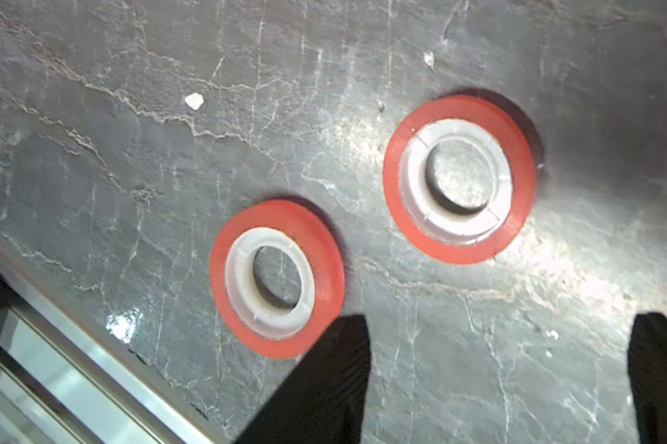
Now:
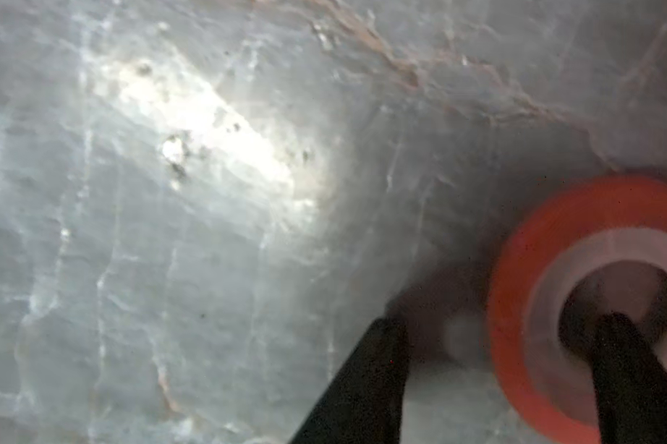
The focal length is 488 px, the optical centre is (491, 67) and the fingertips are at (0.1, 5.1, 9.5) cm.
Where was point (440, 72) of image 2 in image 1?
[566, 0]
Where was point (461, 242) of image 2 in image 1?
[587, 104]
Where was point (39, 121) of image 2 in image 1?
[370, 48]
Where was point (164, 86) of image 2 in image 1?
[426, 24]
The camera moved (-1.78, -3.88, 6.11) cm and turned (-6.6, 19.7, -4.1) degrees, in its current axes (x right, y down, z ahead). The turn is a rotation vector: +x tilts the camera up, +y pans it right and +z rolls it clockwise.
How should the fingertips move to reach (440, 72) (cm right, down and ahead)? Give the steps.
Same point in image 1: (566, 0)
Lens distortion: small
With the camera's turn undone = (566, 0) rotated by (6.6, -19.7, 4.1) degrees = (403, -60)
Shift in y = -60 − 72 = -132 px
Pixels from centre = -60 − 67 = -127 px
Depth = (focal length × move down − pixels from centre × move ahead) / shift = (488 × (-3.88) − (-127) × 6.11) / (-132) = (-1893.44 − (-775.97)) / (-132) = -1117.47 / (-132) = 8.5 cm
Right of the camera = (x − centre x) × depth / focal length = (440 − 491) × 8.5 / 488 = -0.9 cm
Down from the camera = (y − centre y) × depth / focal length = (72 − 67) × 8.5 / 488 = 0.1 cm
Offset = (right, down, depth) − fingertips = (-0.9, 0.1, 8.5) − (0.1, 5.1, 9.5) = (-1.0, -5.0, -1.0) cm
Would closing now pinch that exact spot? no
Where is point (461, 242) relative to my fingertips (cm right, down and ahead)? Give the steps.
Same point in image 1: (587, 104)
Lens distortion: small
With the camera's turn undone = (587, 104) rotated by (6.6, -19.7, 4.1) degrees = (417, 48)
Shift in y = 48 − 242 = -194 px
Pixels from centre = 48 − 67 = -19 px
Depth = (focal length × move down − pixels from centre × move ahead) / shift = (488 × (-3.88) − (-19) × 6.11) / (-194) = (-1893.44 − (-116.09)) / (-194) = -1777.35 / (-194) = 9.2 cm
Right of the camera ≈ -0.6 cm
Down from the camera ≈ 3.1 cm
Offset = (right, down, depth) − fingertips = (-0.6, 3.1, 9.2) − (0.1, 5.1, 9.5) = (-0.7, -2.0, -0.3) cm
Would closing now pinch that exact spot? no
